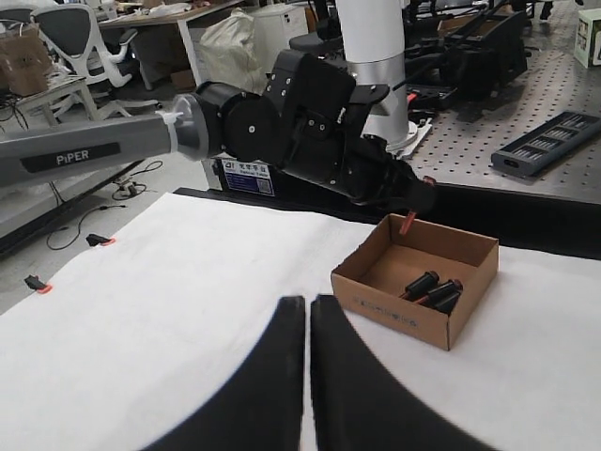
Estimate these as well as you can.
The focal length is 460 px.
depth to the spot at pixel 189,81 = 4.17 m
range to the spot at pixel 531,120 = 0.78 m
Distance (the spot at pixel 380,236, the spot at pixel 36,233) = 2.46 m
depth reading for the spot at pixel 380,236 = 0.63 m
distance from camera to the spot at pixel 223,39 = 3.45 m
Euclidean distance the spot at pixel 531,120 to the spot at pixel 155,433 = 0.71 m
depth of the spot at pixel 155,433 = 0.47 m
